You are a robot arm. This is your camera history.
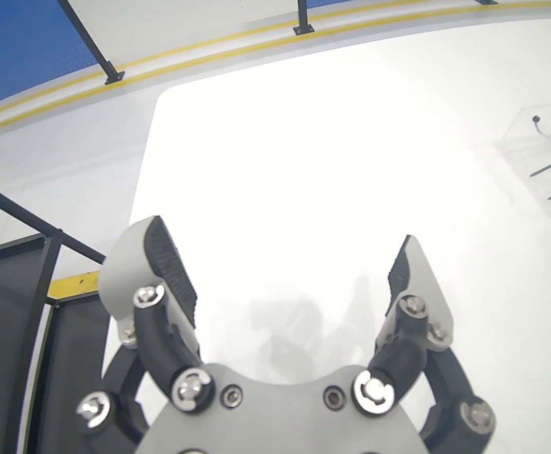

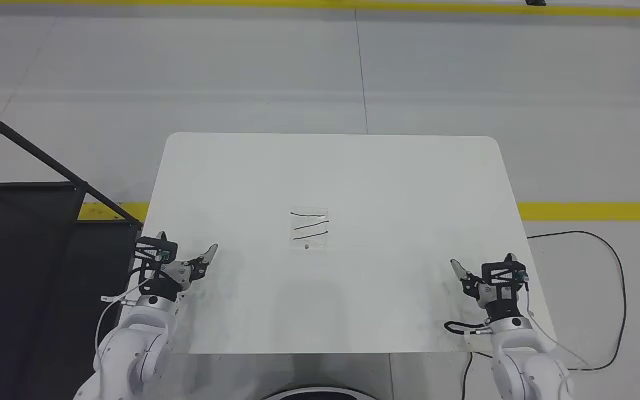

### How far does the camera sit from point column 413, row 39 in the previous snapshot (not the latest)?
36.8 cm

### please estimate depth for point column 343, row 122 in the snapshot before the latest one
28.7 cm

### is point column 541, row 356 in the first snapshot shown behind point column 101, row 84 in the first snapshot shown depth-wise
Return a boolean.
False

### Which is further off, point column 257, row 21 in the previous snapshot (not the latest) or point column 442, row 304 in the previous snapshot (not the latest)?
Point column 257, row 21 in the previous snapshot (not the latest)

